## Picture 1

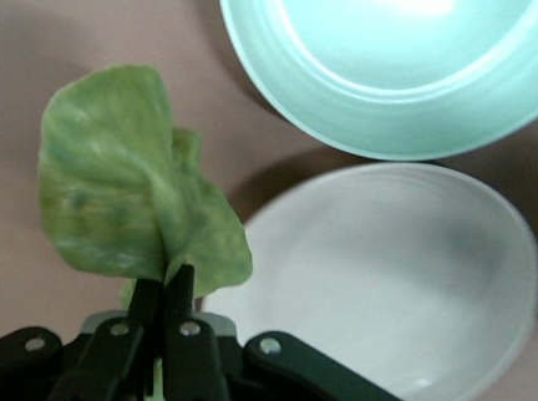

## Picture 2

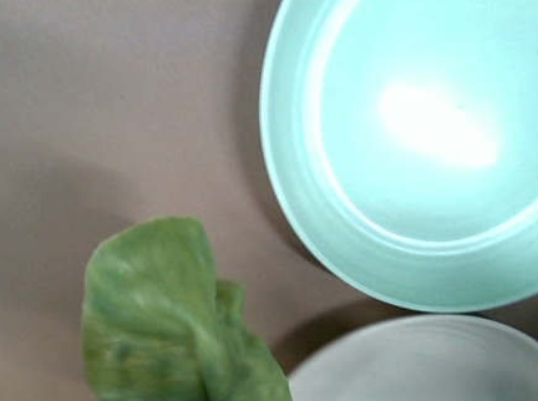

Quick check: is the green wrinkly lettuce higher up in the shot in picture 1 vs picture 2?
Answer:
Yes.
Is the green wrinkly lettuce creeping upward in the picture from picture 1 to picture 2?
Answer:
No.
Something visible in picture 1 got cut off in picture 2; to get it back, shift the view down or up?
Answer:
Down.
